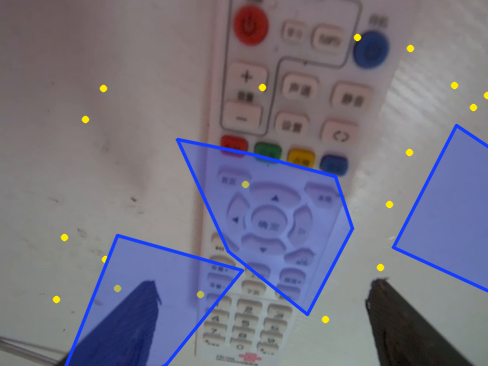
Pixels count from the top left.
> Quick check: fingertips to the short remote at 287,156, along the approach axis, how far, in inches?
approx. 0.4 inches
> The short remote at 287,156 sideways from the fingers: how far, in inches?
0.3 inches to the right
